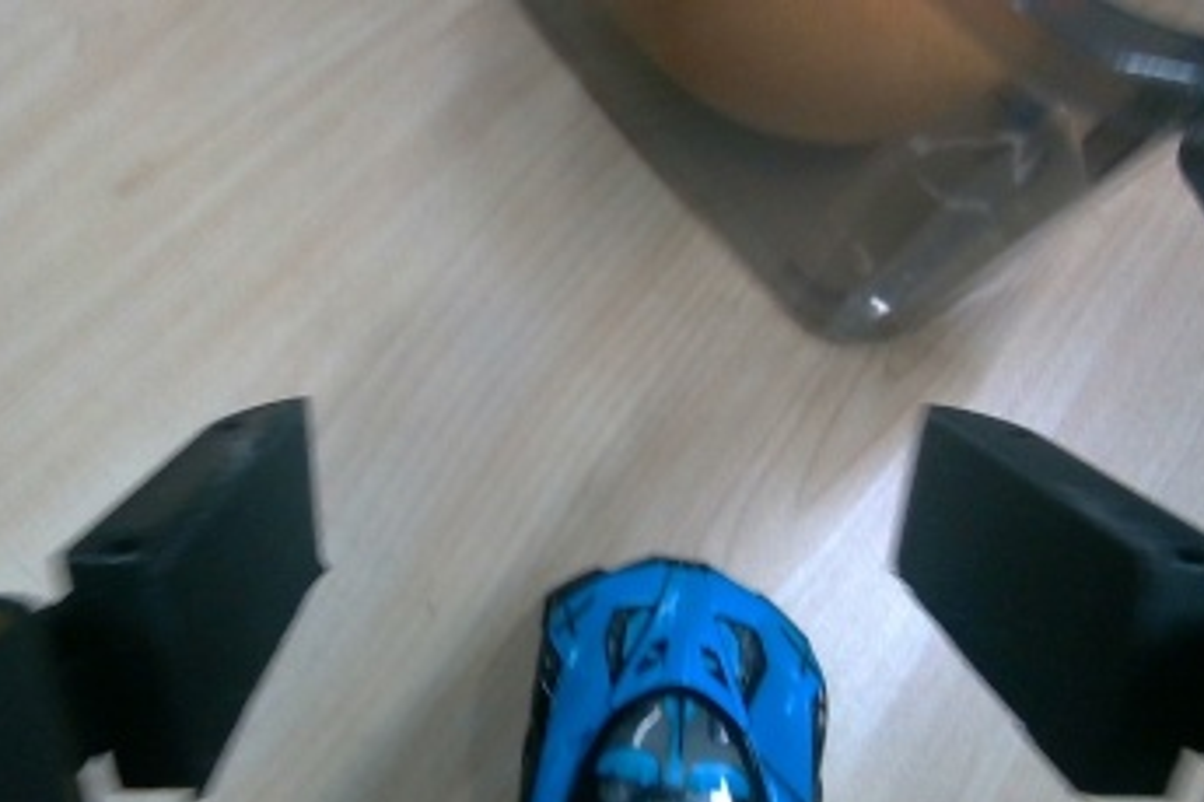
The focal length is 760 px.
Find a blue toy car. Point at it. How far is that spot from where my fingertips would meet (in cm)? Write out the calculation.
Where the fingertips would meet: pixel (608, 464), depth: about 11.2 cm
Blue toy car: pixel (680, 691), depth: about 17.1 cm
Ahead = object depth - fingertip depth = 17.1 - 11.2 = 5.9 cm
Right of the fingertips: about 2.2 cm
Down from the fingertips: about 5.5 cm
Total distance = sqrt(ahead^2 + right^2 + down^2) = sqrt(5.9^2 + 2.2^2 + 5.5^2) = 8.4 cm
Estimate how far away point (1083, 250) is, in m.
0.24
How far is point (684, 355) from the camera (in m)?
0.23
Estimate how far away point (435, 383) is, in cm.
22.1
